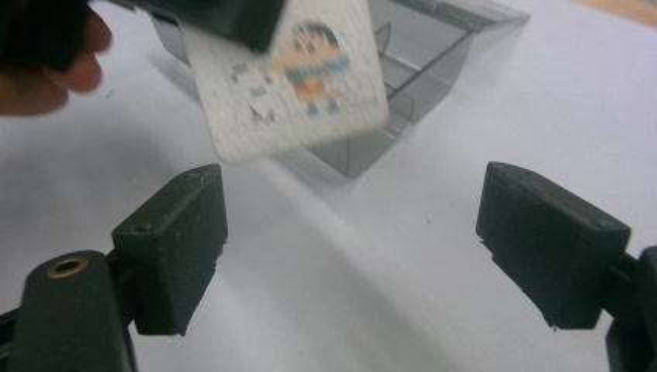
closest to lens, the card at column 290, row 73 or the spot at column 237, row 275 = The card at column 290, row 73.
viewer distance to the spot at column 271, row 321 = 15 centimeters.
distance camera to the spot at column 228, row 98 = 10 centimeters.
